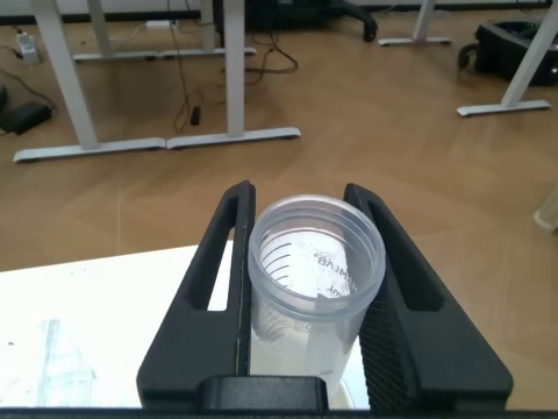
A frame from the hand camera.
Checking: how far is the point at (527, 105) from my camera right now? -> I'd estimate 2.05 m.
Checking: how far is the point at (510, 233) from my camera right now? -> I'd estimate 1.38 m.
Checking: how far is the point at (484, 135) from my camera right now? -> I'd estimate 1.85 m.
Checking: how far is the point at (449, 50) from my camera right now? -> I'd estimate 2.61 m.
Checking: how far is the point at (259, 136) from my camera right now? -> I'd estimate 1.67 m.
